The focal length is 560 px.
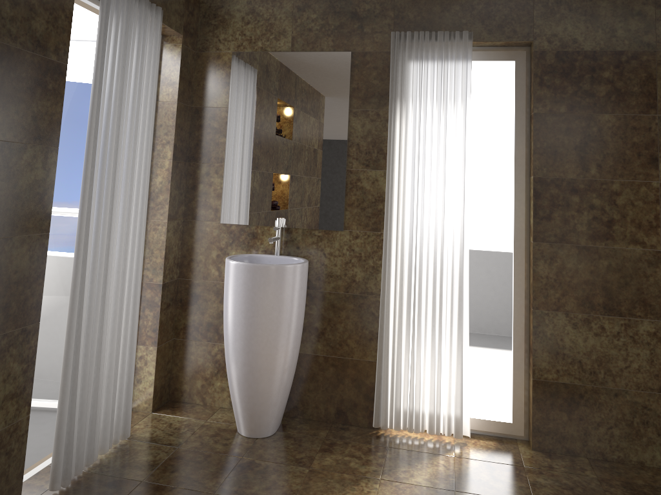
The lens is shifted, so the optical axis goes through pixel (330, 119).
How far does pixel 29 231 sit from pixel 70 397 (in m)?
0.77

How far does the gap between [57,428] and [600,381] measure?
2601 mm

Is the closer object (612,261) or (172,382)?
(612,261)

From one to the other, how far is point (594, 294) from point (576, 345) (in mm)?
282

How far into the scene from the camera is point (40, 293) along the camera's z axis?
2267mm

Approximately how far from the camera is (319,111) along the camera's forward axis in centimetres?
338

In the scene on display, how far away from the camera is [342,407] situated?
3.14 metres

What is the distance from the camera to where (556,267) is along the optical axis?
3.00 metres

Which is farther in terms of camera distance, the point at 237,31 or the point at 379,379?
the point at 237,31

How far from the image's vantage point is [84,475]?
2.46 metres

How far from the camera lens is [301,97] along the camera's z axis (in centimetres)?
341

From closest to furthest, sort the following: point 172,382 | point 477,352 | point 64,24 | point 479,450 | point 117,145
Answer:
point 64,24 → point 117,145 → point 479,450 → point 172,382 → point 477,352

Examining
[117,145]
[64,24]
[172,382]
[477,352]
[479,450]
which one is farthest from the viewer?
[477,352]

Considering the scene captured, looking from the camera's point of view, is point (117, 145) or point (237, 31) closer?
point (117, 145)

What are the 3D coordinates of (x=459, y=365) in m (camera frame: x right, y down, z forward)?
(0.69, 1.32, 2.99)

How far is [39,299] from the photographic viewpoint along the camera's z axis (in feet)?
7.41

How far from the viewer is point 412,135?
321 cm

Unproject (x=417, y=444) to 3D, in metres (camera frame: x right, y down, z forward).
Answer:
(0.45, 1.70, 2.92)

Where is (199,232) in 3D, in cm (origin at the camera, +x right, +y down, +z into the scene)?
(-81, 70, 345)

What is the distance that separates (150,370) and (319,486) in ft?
4.03

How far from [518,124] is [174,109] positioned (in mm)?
2036

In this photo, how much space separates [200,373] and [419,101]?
208 centimetres

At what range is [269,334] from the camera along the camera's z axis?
9.39 ft
